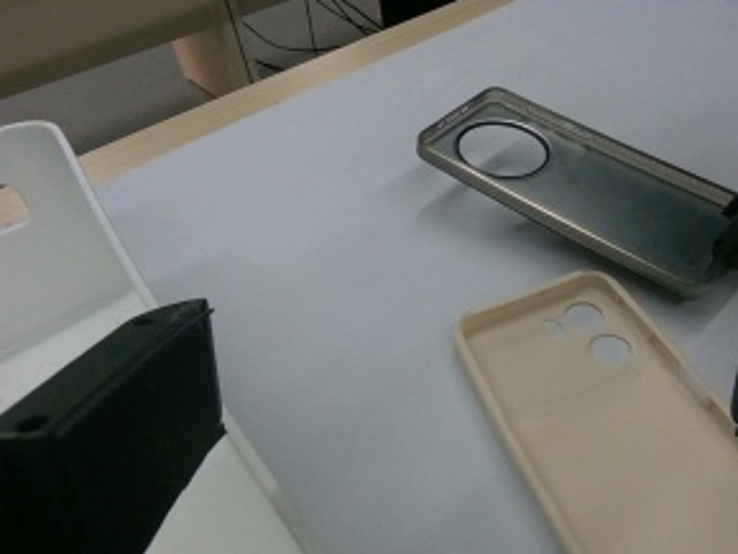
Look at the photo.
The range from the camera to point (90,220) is 28.0 cm.
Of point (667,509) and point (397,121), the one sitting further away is point (397,121).
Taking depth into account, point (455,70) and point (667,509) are 37.1 cm apart.
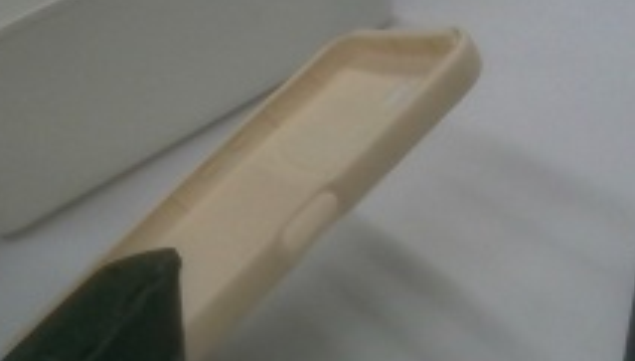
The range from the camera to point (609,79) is 30.6 cm.
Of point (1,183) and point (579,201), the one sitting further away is point (1,183).
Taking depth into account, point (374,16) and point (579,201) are 18.2 cm apart.
